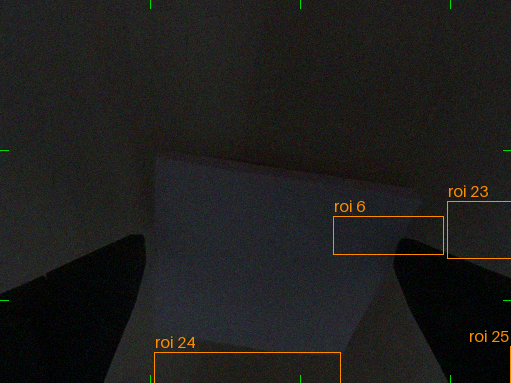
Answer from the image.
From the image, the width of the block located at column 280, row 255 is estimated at 3 inches.
